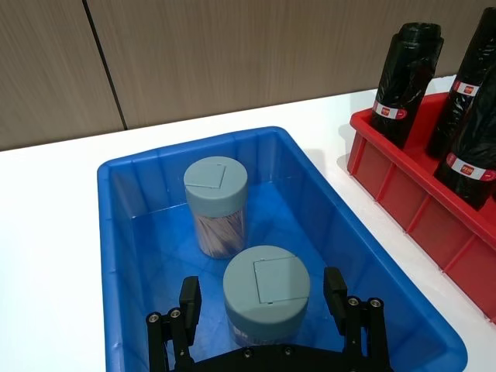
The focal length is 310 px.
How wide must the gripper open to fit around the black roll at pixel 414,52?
Maybe 3.9 cm.
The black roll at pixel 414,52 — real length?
10.5 cm, roughly.
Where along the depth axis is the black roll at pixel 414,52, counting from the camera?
Its depth is about 25.2 cm.
